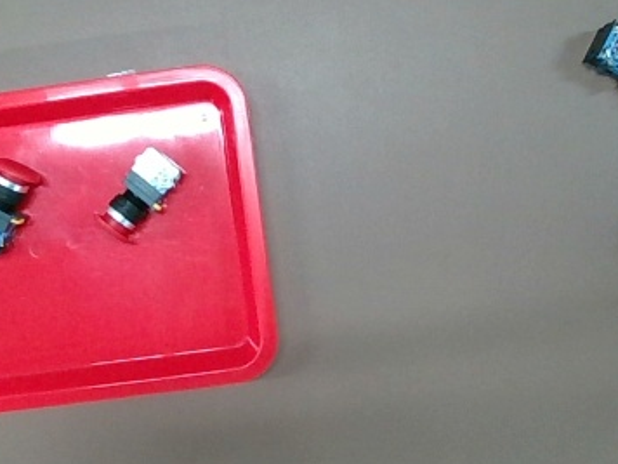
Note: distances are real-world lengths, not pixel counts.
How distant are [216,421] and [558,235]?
0.34 m

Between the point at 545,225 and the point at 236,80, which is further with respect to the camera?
the point at 545,225

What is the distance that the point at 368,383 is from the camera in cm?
59.4

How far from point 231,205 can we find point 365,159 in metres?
0.12

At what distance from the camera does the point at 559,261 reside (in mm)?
606

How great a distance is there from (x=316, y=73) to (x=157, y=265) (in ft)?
0.70

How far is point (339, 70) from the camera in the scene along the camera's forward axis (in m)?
0.58

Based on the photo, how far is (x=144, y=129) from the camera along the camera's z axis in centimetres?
56.2

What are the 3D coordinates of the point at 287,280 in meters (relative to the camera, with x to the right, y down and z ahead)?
(-0.020, 0.042, 0.583)

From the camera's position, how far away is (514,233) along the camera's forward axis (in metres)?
0.60

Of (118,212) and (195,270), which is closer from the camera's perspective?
(118,212)

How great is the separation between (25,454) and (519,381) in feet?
1.44

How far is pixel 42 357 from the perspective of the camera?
1.843ft

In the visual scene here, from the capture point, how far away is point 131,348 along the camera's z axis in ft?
1.87

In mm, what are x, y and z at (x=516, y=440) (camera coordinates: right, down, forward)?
(180, 183, 610)

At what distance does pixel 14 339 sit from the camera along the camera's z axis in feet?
1.83

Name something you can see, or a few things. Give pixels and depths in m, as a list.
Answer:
- red tray [105,322]: 0.567 m
